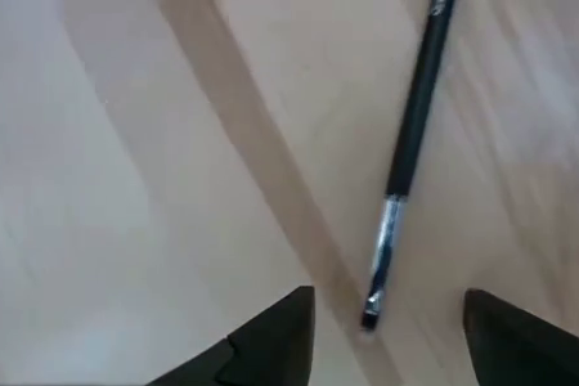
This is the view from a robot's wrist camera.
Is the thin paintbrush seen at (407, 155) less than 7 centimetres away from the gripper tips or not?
Yes
